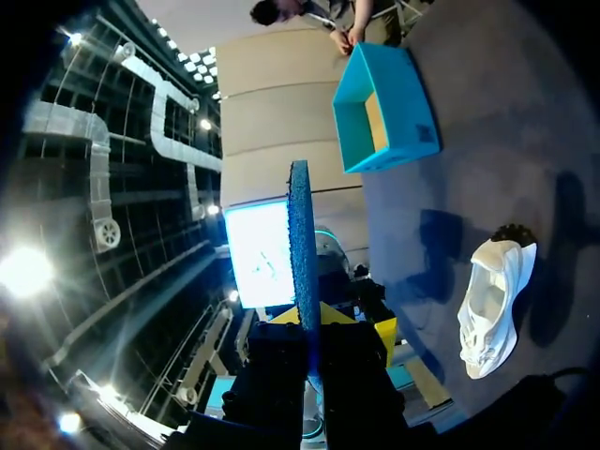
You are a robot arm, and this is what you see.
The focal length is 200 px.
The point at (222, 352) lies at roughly 17.4 ft from the camera.
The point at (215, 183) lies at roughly 20.6 ft from the camera.
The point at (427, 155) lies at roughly 1.3 ft from the camera.
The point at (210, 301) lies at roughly 18.3 ft from the camera.
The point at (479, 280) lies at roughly 0.7 ft from the camera.
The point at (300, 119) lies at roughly 6.6 ft from the camera.
